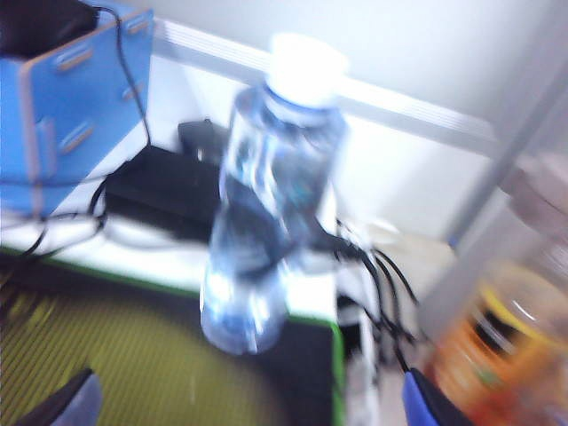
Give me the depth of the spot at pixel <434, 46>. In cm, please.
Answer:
40.0cm
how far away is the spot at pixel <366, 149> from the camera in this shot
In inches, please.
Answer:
17.8in
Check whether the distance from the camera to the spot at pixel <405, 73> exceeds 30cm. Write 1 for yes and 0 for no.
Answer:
1
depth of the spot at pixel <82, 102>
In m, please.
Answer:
0.314m
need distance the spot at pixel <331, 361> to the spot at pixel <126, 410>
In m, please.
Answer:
0.127m
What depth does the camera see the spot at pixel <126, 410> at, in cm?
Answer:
21.5cm
